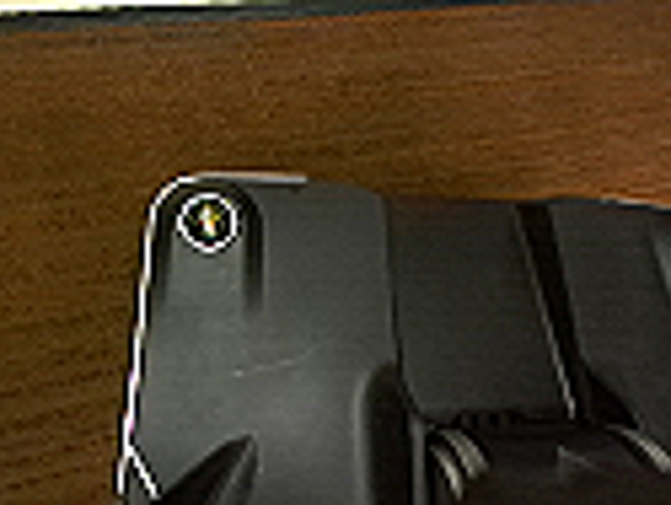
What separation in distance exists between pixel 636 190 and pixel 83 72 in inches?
37.11

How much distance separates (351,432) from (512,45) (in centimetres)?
83.0

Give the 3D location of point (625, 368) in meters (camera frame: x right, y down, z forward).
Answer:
(0.288, 0.115, 0.489)

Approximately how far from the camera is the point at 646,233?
0.552m

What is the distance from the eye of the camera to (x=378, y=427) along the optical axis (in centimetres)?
41.6

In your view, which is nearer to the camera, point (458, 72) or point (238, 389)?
point (238, 389)

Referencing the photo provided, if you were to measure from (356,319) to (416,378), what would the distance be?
85 mm

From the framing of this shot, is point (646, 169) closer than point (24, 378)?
No

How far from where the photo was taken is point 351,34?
86.5 centimetres

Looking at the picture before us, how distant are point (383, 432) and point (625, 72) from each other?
939 millimetres

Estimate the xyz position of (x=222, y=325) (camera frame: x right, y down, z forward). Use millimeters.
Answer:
(-99, 64, 428)

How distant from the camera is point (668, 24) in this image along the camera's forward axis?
1050 millimetres

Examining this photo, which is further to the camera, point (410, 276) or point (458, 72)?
point (458, 72)

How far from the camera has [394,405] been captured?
1.396 feet

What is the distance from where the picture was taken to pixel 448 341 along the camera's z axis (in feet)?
1.614

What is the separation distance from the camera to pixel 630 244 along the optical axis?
0.544 metres

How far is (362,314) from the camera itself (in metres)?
0.452
